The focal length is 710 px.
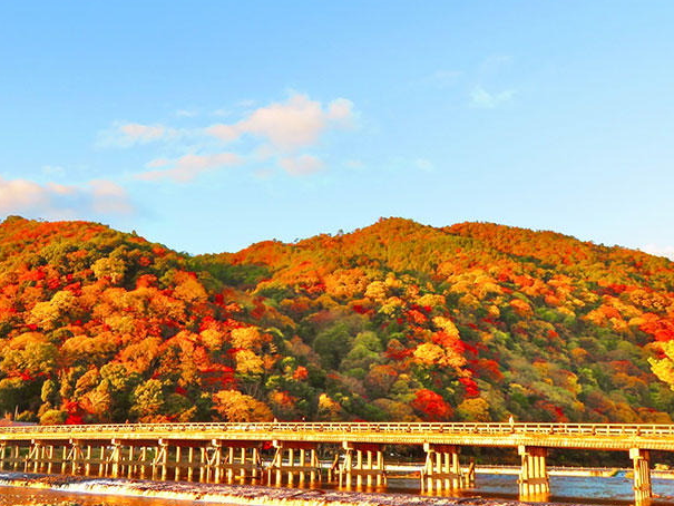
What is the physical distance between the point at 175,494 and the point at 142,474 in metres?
19.4

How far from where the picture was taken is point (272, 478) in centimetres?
5951

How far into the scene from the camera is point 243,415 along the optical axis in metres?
77.0

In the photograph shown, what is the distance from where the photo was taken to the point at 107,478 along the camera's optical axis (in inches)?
2136

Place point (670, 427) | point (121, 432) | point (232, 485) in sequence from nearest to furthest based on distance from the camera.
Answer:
point (670, 427), point (232, 485), point (121, 432)

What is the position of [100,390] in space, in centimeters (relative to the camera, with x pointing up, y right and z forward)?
(-1503, -2573, 7550)

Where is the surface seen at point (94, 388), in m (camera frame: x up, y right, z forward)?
(-15.16, -27.12, 77.36)

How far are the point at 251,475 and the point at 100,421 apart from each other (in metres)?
22.7

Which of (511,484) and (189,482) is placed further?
(511,484)

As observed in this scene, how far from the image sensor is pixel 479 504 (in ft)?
120

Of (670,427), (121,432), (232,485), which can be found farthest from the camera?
(121,432)

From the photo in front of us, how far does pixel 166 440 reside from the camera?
60.0m

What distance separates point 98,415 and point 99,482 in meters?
28.0

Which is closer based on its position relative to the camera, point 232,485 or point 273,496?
point 273,496

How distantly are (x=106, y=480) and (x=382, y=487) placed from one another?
20.5 m

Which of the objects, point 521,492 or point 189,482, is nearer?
point 521,492

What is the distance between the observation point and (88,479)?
52.2 metres

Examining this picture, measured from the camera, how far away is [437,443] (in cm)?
4718

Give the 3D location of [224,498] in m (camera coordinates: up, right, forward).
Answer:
(-14.73, -6.74, 41.67)

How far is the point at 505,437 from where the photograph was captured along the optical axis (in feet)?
143

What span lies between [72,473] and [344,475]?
82.2 ft

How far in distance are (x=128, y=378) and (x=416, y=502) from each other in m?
49.5

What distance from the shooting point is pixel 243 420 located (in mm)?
76843
